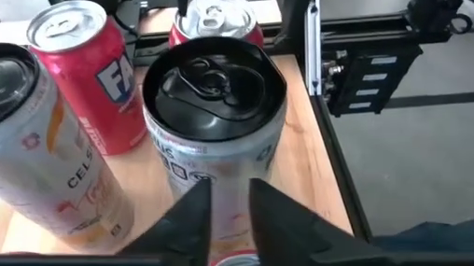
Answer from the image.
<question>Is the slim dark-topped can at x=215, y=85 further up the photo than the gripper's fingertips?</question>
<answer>Yes</answer>
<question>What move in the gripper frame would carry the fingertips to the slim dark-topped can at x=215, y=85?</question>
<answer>0.007 m left, then 0.036 m up, then 0.016 m forward</answer>
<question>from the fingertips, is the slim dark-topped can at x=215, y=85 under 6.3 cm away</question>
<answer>Yes</answer>
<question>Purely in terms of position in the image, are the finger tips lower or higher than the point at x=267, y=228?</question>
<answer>Higher</answer>
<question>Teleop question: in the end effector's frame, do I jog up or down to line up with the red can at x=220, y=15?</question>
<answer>Up</answer>
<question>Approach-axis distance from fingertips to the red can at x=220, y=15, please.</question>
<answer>0.113 m</answer>
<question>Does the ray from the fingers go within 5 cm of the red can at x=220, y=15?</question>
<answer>No</answer>
